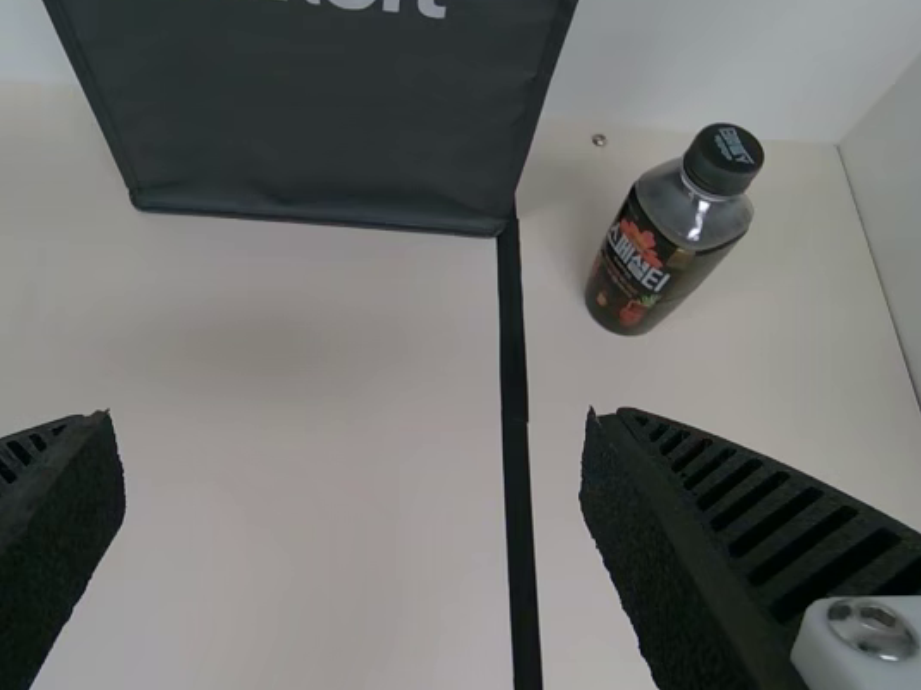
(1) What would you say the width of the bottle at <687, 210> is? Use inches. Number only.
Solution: 2.7
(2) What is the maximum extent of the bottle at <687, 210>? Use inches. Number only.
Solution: 6.5
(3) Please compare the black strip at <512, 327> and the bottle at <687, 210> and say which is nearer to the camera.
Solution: bottle
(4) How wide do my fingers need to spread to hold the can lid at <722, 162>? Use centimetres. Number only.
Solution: 3.8
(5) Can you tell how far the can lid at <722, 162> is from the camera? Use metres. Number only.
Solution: 0.367
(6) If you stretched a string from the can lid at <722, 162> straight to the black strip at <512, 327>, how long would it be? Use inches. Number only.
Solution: 7.2
